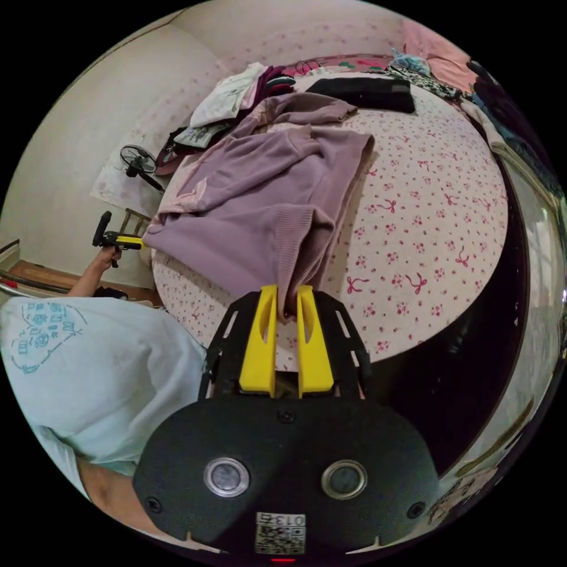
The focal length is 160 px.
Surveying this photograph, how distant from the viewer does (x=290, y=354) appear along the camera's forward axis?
24.8cm

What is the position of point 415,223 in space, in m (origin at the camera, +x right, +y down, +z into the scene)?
(0.204, -0.099, 0.198)

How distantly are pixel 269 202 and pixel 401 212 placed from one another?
0.240 meters

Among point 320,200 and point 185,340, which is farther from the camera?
point 185,340

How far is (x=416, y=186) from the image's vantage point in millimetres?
200

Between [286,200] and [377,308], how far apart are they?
9.38 inches

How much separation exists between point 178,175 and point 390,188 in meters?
0.942

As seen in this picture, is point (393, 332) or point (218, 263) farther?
point (218, 263)

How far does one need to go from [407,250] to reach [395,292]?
0.218 ft

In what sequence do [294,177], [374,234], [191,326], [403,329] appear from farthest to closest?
[191,326] > [294,177] > [374,234] > [403,329]

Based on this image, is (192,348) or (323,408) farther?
(192,348)

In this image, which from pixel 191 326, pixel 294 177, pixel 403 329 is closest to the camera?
pixel 403 329

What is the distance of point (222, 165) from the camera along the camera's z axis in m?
0.417

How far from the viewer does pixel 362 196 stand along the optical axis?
0.241 meters

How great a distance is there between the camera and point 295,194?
0.273 meters

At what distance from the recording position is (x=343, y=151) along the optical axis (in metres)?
0.237

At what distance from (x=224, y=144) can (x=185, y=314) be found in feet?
1.953

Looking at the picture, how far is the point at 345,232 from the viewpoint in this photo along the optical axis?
246mm

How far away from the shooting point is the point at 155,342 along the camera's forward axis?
262 mm

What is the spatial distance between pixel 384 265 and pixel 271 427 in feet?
0.787

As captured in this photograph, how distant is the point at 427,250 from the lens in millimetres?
187

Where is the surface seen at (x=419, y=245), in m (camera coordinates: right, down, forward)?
(0.200, -0.062, 0.193)

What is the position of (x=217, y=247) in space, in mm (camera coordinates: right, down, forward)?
(-133, -79, 304)
